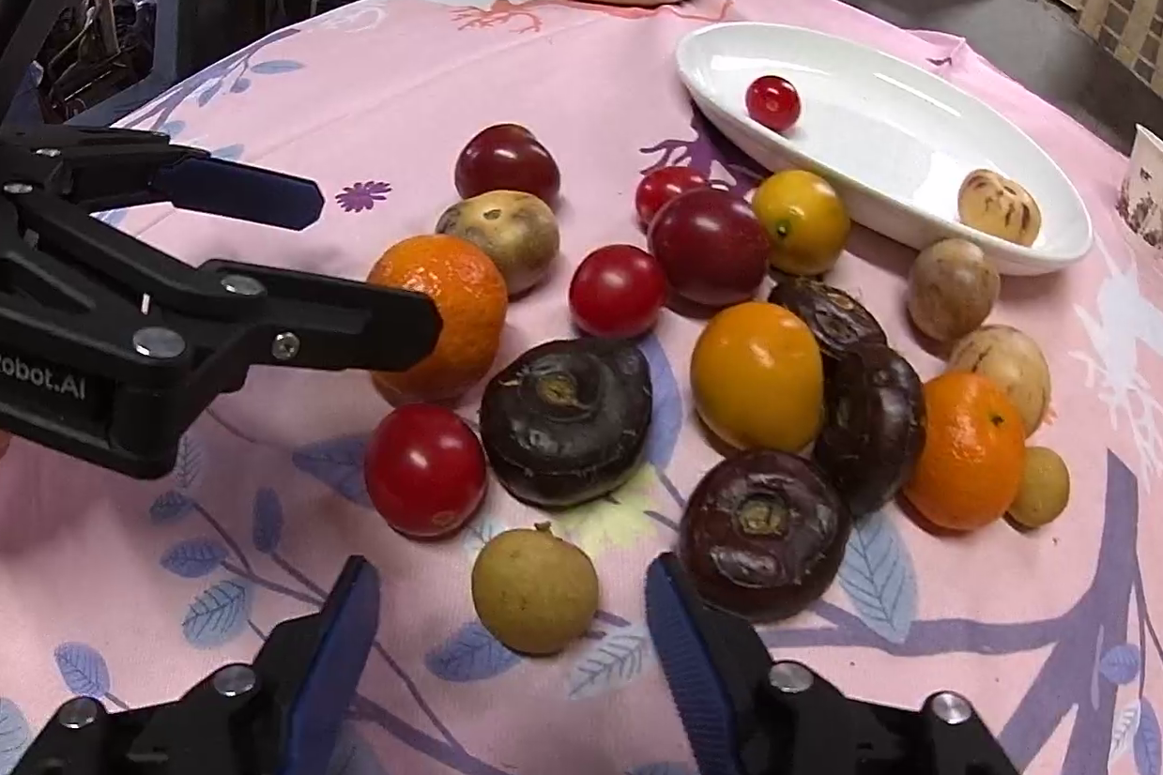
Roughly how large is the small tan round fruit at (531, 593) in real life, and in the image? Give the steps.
Physical span ≈ 2.6 cm
Edges: (491, 634), (578, 547)
Span in pixels = √((578 − 491)² + (634 − 547)²) = 123 px
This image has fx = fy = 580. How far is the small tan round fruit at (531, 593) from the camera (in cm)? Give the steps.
Depth = focal length × physical span / span in pixels = 580 × 2.6 / 123 = 12.3 cm
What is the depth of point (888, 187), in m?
0.225
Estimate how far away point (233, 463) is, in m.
0.158
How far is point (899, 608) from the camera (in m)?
0.124
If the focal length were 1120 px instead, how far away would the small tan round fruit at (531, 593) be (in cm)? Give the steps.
Depth = focal length × physical span / span in pixels = 1120 × 2.6 / 123 = 23.7 cm
